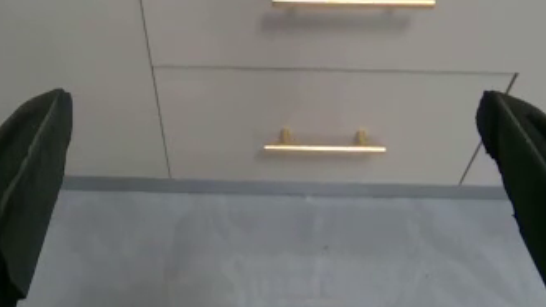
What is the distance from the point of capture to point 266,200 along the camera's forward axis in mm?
818

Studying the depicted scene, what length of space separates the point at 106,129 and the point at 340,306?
387 millimetres

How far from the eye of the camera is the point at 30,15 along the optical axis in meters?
0.550

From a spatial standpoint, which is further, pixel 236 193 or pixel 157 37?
pixel 236 193

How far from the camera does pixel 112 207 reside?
2.616 ft

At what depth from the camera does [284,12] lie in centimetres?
56.0

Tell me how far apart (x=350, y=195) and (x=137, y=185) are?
0.322m

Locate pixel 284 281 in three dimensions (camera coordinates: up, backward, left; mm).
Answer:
(-171, -742, -14)

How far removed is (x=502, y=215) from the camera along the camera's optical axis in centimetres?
83.2

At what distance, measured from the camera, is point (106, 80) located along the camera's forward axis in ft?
2.076

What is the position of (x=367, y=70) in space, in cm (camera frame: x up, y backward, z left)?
(9.8, -63.5, -10.9)

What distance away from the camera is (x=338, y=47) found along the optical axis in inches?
23.70

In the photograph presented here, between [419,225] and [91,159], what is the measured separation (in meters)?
0.485

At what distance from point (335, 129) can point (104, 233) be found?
360 millimetres

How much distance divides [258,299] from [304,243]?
10.7cm

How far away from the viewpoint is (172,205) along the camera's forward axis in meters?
0.801

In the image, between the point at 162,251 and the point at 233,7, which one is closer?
the point at 233,7

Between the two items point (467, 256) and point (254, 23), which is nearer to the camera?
point (254, 23)

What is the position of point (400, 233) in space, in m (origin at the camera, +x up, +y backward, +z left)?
(-0.114, -0.800, -0.181)

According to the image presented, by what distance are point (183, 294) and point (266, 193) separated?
0.196 metres

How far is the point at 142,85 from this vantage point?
640mm
